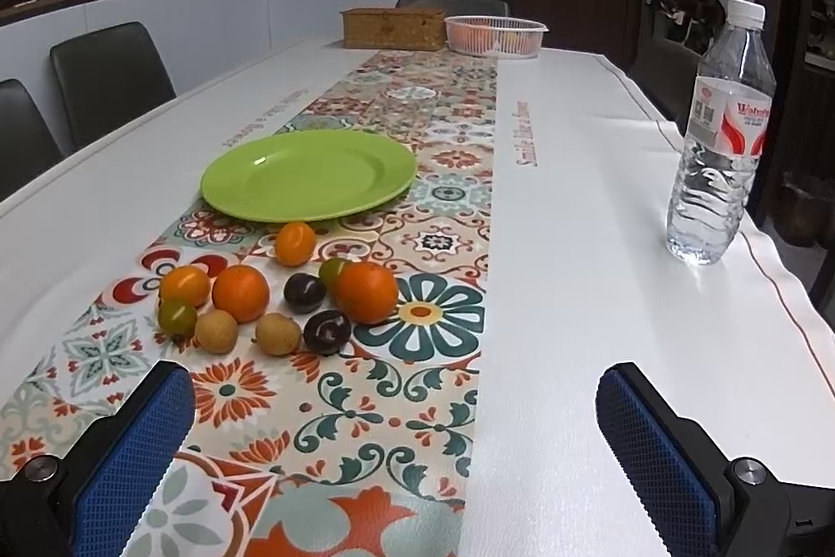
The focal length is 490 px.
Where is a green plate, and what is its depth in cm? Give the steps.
Pixel: (302, 175)
Edges: (201, 184), (415, 167)
Size in pixels = √((415 − 201)² + (184 − 167)²) = 215 px
Physical size ≈ 21.8 cm
Distance = focal length × physical size ÷ size in pixels = 490 × 21.8 ÷ 215 = 49.7 cm
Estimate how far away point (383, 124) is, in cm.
67.0
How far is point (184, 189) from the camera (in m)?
0.50
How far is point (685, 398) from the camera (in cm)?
24.7
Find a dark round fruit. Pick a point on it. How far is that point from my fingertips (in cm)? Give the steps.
Where the fingertips would meet: at (400, 353), depth ≈ 12.9 cm
Dark round fruit: at (329, 329), depth ≈ 28.6 cm
Forward = object depth − fingertip depth = 28.6 − 12.9 = 15.7 cm
Right of the fingertips ≈ -4.1 cm
Down from the fingertips ≈ 3.0 cm
Total distance = √(forward² + right² + down²) = √(15.7² + (-4.1)² + 3.0²) = 16.5 cm
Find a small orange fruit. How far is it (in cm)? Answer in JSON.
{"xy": [240, 290], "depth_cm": 30.5}
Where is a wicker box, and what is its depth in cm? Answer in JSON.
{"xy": [369, 28], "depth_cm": 118.9}
